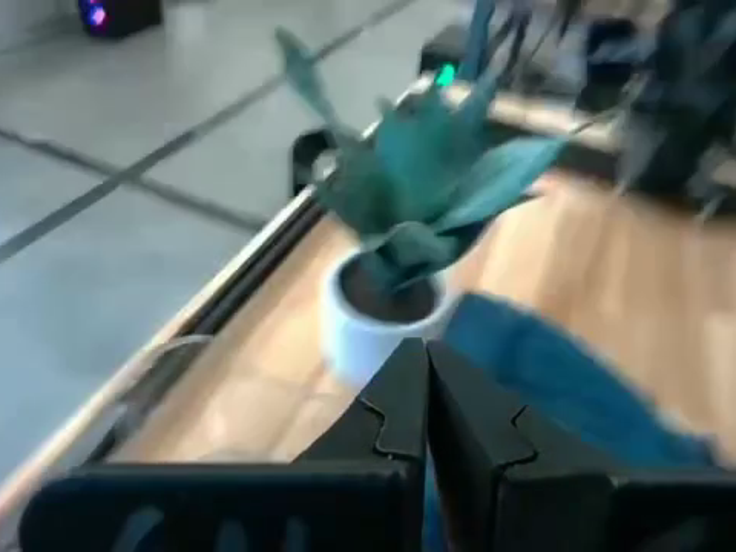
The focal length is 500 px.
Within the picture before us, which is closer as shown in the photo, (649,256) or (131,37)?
(649,256)

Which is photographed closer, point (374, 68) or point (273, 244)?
point (273, 244)

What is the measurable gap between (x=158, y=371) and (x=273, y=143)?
79.14 inches

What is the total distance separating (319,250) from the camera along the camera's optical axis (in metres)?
0.50

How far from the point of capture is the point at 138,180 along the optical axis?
6.553 ft

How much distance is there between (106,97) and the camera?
2476 mm

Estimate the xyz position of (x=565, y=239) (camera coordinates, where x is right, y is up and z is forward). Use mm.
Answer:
(214, 39, 530)

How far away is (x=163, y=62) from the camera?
2808mm

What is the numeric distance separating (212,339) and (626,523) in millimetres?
411

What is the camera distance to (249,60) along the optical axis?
288.3 cm

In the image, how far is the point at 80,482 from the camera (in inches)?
1.36

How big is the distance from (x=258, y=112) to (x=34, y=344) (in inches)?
59.17

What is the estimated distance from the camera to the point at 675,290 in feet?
1.58

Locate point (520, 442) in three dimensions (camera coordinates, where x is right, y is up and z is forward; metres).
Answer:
(0.020, -0.021, 0.063)

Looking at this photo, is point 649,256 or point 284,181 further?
point 284,181

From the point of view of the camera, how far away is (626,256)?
20.31 inches

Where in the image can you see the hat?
[568,407]

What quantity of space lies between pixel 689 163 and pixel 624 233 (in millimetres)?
123
